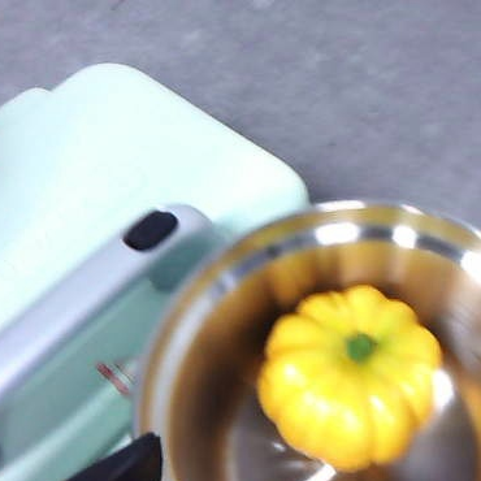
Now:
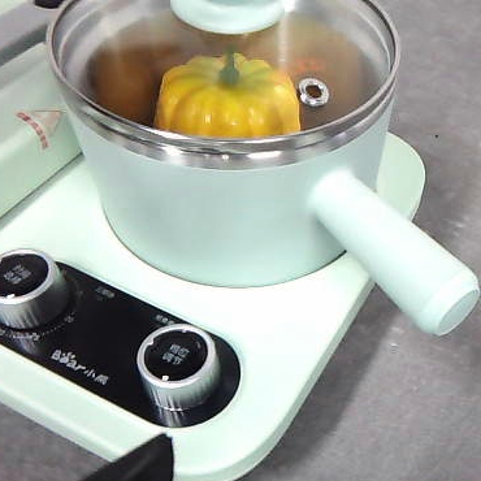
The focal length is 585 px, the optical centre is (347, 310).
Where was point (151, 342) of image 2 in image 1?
out of view
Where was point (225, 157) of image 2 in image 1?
out of view
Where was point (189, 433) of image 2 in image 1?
out of view
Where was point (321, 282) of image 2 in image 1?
out of view
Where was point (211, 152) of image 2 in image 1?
out of view
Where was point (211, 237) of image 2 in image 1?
out of view
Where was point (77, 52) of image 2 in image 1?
[166, 361]
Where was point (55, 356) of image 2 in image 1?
out of view
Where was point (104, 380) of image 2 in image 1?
out of view
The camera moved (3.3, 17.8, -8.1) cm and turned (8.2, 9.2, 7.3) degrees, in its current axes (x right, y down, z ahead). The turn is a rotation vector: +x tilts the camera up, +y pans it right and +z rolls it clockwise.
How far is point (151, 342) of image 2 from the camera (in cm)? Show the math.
Match in image 1: out of view, so can't triangulate
Depth by eye ≈ 25.5 cm
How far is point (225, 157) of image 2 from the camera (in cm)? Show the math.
Match in image 1: out of view, so can't triangulate
Depth by eye ≈ 23.4 cm
